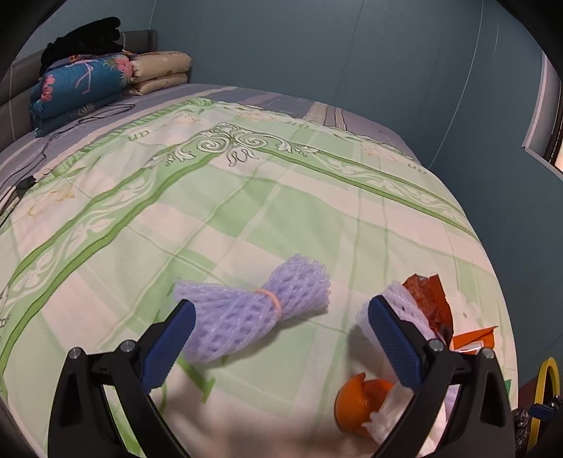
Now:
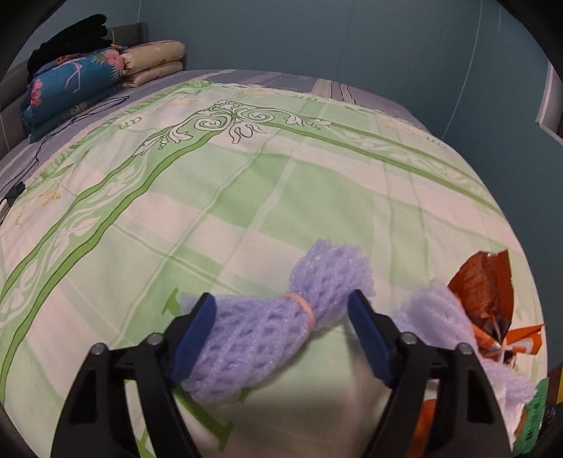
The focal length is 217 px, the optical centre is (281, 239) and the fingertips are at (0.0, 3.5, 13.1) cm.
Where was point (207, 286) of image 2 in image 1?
[203, 277]
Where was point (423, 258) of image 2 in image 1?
[383, 270]
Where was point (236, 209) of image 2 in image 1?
[229, 222]
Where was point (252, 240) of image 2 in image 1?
[240, 247]
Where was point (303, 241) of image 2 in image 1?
[281, 250]
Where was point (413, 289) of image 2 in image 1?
[370, 294]
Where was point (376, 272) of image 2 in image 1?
[338, 278]
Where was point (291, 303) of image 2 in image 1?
[268, 300]
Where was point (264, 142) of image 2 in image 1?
[256, 167]
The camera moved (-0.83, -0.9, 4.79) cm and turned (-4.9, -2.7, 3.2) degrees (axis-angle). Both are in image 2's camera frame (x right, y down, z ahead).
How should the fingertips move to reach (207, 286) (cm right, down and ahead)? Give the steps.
Match in image 1: (203, 277)
Lens distortion: small
Without the rotation = (203, 277) rotated by (4.9, 2.7, -3.2) degrees = (217, 262)
Parallax in y = 262 - 286 = -24 px
Pixels from centre = 262 - 239 = 23 px
Depth = (focal length * move down - pixels from centre * move ahead) / parallax = (217 * (-0.9) - 23 * 4.79) / (-24) = (-195.3 - 110.17) / (-24) = -305.47 / (-24) = 12.7 cm
Right of the camera ~ -4.6 cm
Down from the camera ~ 2.9 cm
Offset = (right, down, depth) - fingertips = (-4.6, 2.9, 12.7) - (0.0, 3.5, 13.1) = (-4.6, -0.6, -0.4) cm
Would the fingertips close on that exact spot? maybe
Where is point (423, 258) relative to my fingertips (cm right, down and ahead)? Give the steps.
Match in image 1: (383, 270)
Lens distortion: too large to triangulate
Estimated depth ~ 17.6 cm
Right of the camera ~ 13.7 cm
Down from the camera ~ 1.8 cm
Offset = (right, down, depth) - fingertips = (13.7, 1.8, 17.6) - (0.0, 3.5, 13.1) = (13.7, -1.7, 4.5) cm
Would the fingertips close on that exact spot? no
